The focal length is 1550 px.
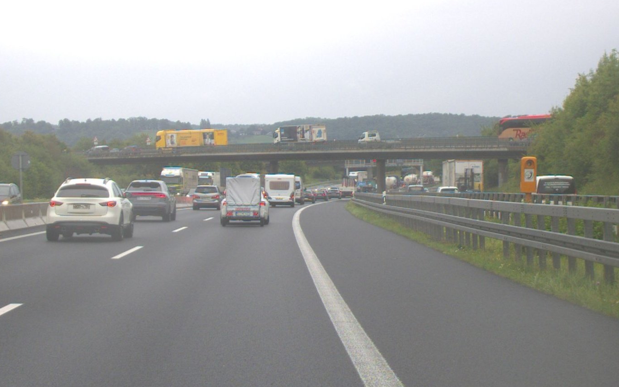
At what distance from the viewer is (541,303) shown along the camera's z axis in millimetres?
19940

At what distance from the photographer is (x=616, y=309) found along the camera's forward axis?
61.2 ft

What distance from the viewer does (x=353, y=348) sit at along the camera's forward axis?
14.4 m

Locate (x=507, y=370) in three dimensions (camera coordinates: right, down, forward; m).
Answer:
(1.62, 1.44, 12.67)

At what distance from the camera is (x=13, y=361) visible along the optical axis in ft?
43.2

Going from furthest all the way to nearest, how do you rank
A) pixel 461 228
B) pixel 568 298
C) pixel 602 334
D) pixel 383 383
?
pixel 461 228 → pixel 568 298 → pixel 602 334 → pixel 383 383

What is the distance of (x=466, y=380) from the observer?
476 inches

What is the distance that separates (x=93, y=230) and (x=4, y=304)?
2027 cm

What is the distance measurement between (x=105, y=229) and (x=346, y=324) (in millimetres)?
23043

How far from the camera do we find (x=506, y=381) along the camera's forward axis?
39.4 feet

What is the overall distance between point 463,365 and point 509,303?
6.89m

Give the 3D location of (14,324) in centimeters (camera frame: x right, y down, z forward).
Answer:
(-313, 138, 1633)

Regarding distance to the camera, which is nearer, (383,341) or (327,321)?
(383,341)

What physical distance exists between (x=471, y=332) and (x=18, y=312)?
5.39 meters

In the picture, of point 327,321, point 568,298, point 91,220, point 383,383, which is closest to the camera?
point 383,383

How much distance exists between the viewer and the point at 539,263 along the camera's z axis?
2796 cm

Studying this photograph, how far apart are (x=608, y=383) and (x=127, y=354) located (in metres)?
4.35

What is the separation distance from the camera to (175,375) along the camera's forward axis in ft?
40.1

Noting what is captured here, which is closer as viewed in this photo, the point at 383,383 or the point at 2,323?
the point at 383,383

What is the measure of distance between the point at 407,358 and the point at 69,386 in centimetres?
339

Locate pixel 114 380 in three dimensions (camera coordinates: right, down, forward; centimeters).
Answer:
(-150, 144, 1189)

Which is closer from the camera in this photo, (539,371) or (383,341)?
(539,371)

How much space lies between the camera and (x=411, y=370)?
12.6m
